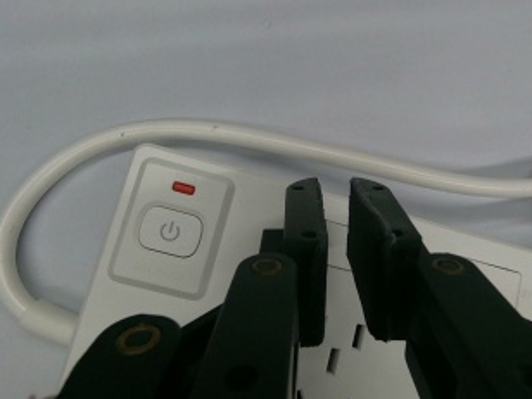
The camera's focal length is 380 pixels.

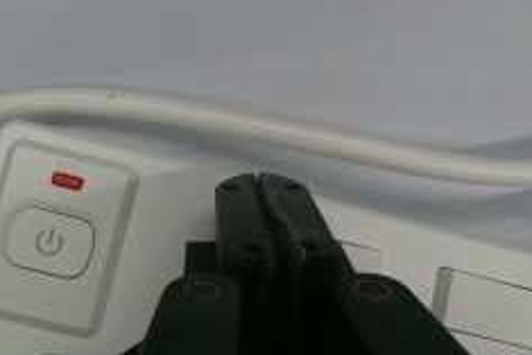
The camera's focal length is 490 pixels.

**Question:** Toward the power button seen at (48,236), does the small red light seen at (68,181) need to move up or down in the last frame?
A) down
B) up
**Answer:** A

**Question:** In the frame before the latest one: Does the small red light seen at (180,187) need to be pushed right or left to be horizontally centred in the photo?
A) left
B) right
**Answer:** B

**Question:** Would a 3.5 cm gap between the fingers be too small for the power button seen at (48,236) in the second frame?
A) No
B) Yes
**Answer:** A

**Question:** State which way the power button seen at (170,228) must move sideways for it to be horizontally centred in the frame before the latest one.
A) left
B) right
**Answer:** B

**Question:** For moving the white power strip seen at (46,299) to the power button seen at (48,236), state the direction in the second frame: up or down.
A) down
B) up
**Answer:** B

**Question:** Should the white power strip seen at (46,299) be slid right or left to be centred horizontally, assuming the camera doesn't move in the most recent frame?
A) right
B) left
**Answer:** A

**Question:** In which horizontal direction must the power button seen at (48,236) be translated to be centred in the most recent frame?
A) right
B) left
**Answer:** A

